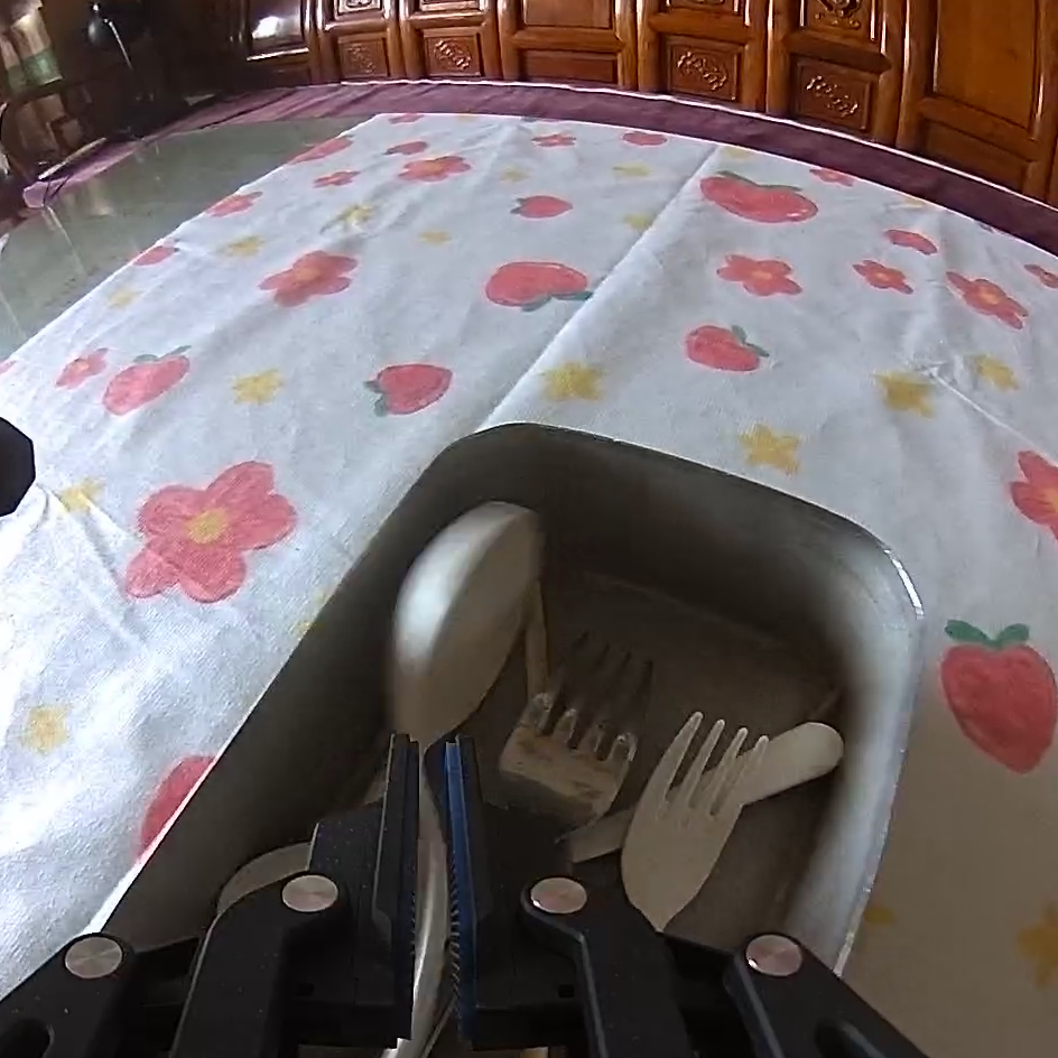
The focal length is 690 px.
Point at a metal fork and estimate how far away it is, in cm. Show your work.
Position in the image: (597, 695)
Opposite edges: (528, 701), (635, 757)
Size in pixels = √((635 − 528)² + (757 − 701)²) = 121 px
Actual size ≈ 2.9 cm
Depth = focal length × actual size ÷ size in pixels = 690 × 2.9 ÷ 121 = 16.5 cm
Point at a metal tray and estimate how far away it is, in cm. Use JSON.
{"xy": [771, 614], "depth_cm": 16.9}
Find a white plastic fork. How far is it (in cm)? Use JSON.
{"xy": [685, 822], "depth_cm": 14.8}
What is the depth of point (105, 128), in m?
1.24
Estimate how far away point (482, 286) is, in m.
0.32
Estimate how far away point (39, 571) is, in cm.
24.9
